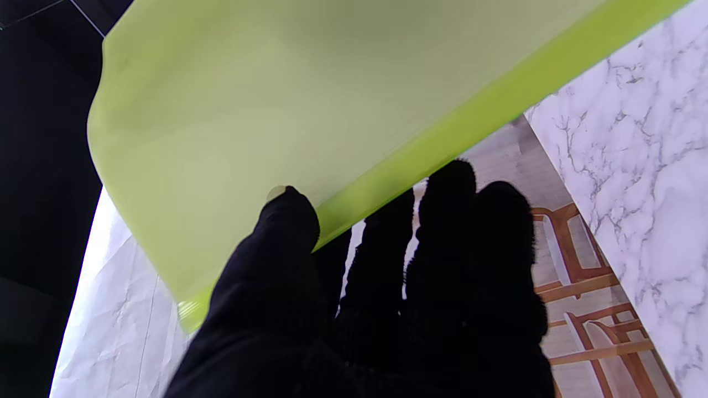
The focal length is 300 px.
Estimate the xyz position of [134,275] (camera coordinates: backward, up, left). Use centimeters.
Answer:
(-68.8, -14.5, 48.8)

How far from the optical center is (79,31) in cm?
241.5

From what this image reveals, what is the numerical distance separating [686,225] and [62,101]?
3586 millimetres

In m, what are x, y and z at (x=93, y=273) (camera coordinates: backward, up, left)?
(-0.726, -0.150, 0.616)

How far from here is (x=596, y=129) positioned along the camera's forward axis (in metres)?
0.360

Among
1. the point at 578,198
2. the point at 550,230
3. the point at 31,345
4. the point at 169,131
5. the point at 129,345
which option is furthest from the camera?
the point at 31,345

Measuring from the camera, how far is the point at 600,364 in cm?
43.9

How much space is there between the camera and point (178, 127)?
15.7 cm

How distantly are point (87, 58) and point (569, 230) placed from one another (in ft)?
11.912

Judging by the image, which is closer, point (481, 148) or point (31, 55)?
point (481, 148)

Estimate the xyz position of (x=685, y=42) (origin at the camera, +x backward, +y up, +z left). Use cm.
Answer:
(-23.3, 13.4, -26.8)

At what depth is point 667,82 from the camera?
256 millimetres

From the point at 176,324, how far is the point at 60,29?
311.6 centimetres

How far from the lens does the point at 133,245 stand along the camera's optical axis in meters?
0.727

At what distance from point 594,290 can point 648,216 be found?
0.225m

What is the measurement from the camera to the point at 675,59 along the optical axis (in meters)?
0.244

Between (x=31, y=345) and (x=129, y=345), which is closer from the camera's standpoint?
(x=129, y=345)

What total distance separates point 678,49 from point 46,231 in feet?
10.272

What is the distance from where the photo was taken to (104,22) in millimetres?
2411

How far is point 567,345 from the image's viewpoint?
18.46 inches

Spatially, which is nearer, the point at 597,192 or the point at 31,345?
the point at 597,192

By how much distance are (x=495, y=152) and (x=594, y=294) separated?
0.299 m

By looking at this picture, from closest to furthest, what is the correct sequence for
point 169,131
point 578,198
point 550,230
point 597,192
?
point 169,131 < point 597,192 < point 578,198 < point 550,230
